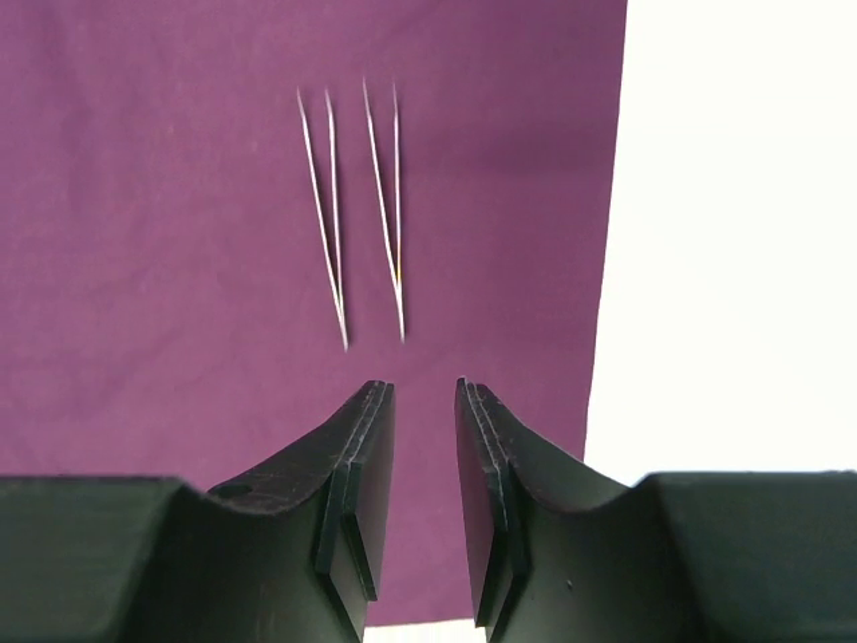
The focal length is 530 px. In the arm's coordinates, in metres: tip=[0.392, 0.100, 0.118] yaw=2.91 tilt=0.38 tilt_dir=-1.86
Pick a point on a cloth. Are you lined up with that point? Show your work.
Cloth: pixel (170, 344)
Going straight down, the gripper lands at: (412, 252)
Error right in the image ≈ -0.120 m
Error up in the image ≈ -0.048 m
Image right, in the arm's axes = (cos(yaw), sin(yaw)) = (cos(2.91), sin(2.91)) = (-0.973, 0.230)
Image up, in the arm's axes = (-sin(yaw), cos(yaw)) = (-0.230, -0.973)
Move = error right × image right + error up × image up = -0.120 × (-0.973, 0.230) + (-0.048) × (-0.230, -0.973) = (0.128, 0.019) m
Target = tip + move = (0.392, 0.100) + (0.128, 0.019) = (0.520, 0.119) m
Length of the move = √(0.128² + 0.019²) = 0.129 m
Lined up (within 0.02 m)? 0.129 ≥ 0.02, so no
